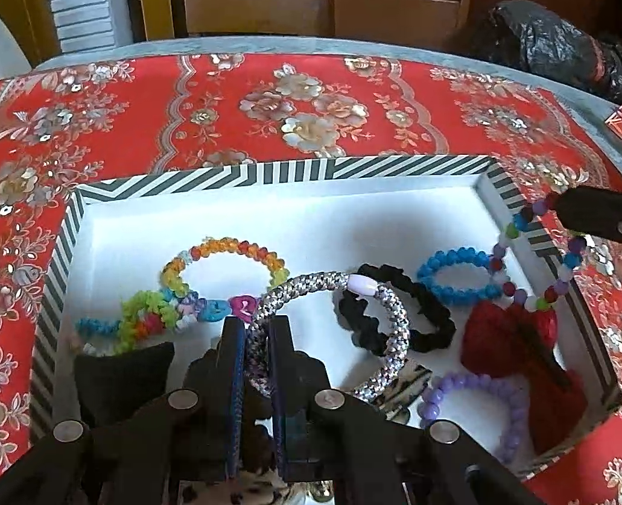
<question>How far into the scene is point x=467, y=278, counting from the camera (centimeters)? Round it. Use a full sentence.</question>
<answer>The distance from the camera to point x=467, y=278 is 25cm.</answer>
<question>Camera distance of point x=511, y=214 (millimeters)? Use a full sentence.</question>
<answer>From the lens, point x=511, y=214 is about 271mm away.</answer>
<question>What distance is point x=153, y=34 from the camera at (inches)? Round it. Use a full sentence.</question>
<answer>Measured from the camera, point x=153, y=34 is 32in away.</answer>
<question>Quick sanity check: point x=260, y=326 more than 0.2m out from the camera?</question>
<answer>nope</answer>
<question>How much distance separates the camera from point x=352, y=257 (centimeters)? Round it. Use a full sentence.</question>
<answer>From the lens, point x=352, y=257 is about 25cm away.</answer>
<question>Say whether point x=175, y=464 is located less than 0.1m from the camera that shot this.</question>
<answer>yep</answer>
